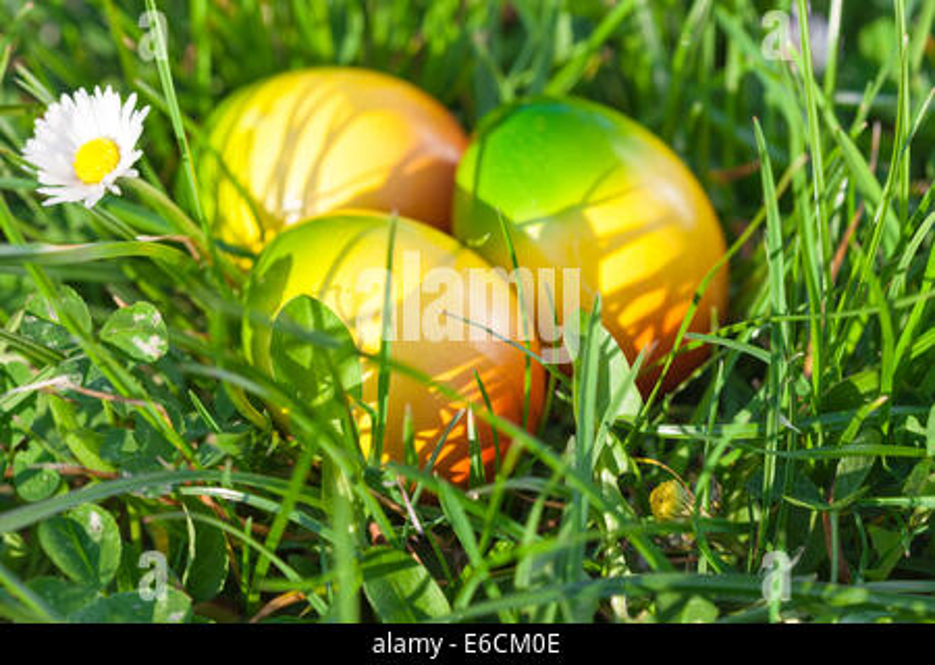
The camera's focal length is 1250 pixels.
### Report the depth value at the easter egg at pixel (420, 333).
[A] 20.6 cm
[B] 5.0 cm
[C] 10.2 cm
A

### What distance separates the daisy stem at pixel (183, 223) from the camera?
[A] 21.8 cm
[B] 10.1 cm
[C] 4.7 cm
A

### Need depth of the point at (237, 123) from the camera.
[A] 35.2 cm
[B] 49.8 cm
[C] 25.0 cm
C

